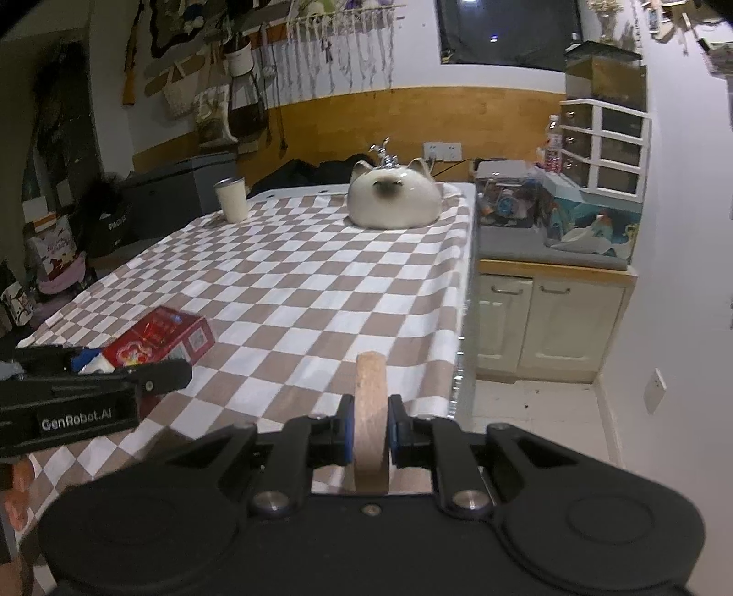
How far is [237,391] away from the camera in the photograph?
0.280 meters

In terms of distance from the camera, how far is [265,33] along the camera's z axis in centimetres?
121.2

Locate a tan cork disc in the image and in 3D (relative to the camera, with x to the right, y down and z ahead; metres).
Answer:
(370, 413), at (-0.001, 0.033, 0.116)

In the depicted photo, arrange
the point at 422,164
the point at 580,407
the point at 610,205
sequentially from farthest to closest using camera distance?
1. the point at 580,407
2. the point at 610,205
3. the point at 422,164

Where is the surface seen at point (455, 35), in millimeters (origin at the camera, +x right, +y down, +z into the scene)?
(365, -1267, 1107)

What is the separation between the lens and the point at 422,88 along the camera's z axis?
126.4 cm

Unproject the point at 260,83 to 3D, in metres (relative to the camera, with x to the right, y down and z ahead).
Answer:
(-0.586, -1.210, 1.387)

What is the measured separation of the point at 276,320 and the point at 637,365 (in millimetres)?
1051

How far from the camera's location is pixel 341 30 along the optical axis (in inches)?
45.94

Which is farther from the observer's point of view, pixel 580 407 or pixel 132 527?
pixel 580 407

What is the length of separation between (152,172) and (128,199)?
0.319m

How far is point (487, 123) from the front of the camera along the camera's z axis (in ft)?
4.170

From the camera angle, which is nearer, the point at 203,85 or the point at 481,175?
the point at 481,175

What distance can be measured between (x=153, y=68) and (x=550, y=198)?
241.0 centimetres

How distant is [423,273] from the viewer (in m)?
0.434

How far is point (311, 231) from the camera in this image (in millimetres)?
617

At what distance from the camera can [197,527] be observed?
0.043 m

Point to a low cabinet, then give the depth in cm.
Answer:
(550, 321), 107.4 cm

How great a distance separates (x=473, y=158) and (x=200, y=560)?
1.606m
